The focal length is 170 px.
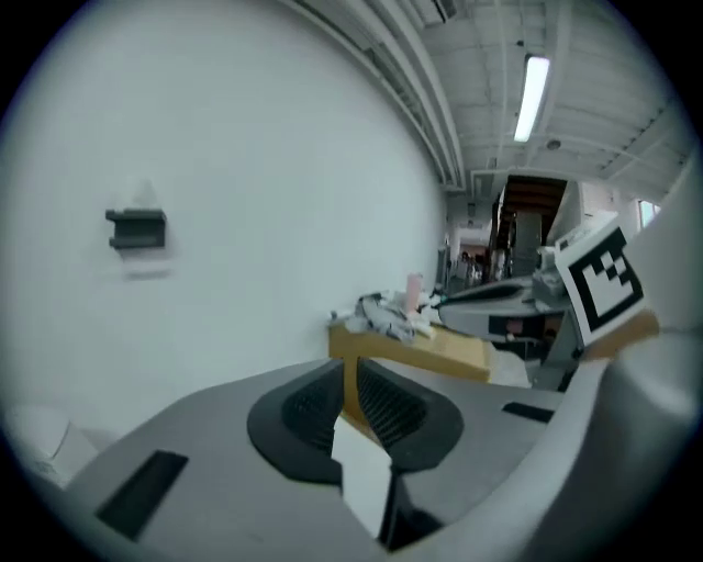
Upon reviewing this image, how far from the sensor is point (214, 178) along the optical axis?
16.73 inches

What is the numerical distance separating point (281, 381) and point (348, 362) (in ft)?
2.97

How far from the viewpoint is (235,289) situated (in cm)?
55.3

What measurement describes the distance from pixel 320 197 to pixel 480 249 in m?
4.80

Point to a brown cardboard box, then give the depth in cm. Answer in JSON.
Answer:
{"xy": [422, 347], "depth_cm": 63.3}

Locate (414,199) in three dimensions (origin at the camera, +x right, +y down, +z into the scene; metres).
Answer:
(0.787, -0.953, 1.807)

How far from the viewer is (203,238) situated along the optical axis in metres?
0.44

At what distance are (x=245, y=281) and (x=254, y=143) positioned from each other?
553 mm

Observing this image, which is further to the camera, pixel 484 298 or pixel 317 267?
pixel 317 267

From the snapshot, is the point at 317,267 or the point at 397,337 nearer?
the point at 397,337

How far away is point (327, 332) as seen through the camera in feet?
3.17

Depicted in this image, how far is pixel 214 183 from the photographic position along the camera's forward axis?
431 mm

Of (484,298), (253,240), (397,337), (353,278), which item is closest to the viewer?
(484,298)

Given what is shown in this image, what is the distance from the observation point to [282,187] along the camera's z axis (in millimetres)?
631

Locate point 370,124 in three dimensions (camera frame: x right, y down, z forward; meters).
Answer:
(0.167, -1.190, 1.001)

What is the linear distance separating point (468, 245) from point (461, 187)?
180.4 cm

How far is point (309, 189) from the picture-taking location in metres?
0.73

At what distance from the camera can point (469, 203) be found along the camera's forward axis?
3.70m
